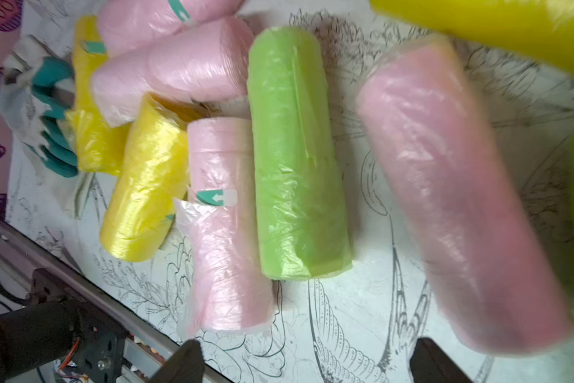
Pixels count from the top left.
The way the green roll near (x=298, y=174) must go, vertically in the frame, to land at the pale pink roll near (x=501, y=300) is down.
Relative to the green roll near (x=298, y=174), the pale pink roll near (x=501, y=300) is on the right in the image.
